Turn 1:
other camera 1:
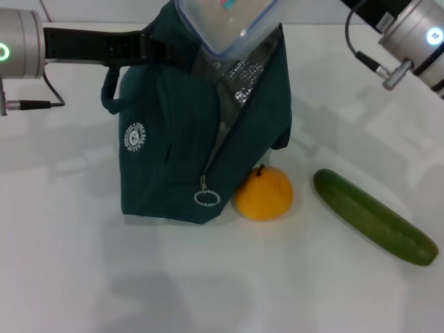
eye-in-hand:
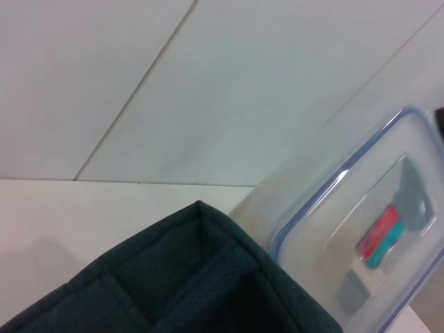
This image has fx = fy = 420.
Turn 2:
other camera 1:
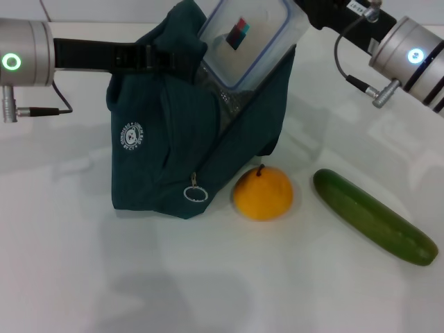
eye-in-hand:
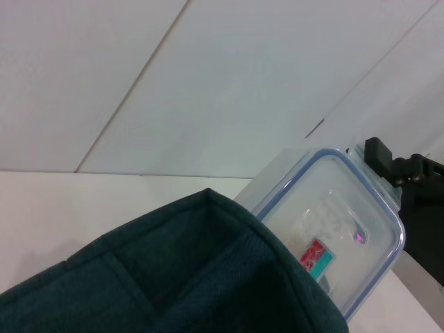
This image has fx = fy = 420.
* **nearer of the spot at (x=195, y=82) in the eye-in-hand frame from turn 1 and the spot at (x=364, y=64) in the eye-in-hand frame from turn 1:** the spot at (x=195, y=82) in the eye-in-hand frame from turn 1
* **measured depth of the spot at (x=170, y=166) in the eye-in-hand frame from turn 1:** 549 mm
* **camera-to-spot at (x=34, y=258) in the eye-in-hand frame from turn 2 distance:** 353 mm
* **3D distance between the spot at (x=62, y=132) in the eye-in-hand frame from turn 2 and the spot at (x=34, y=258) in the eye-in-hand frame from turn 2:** 117 mm
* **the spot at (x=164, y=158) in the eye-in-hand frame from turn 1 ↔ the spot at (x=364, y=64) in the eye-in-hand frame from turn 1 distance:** 304 mm
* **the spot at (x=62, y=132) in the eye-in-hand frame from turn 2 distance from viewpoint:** 397 mm
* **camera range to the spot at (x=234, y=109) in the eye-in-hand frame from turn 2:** 518 mm
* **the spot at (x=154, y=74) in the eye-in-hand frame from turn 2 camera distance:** 397 mm
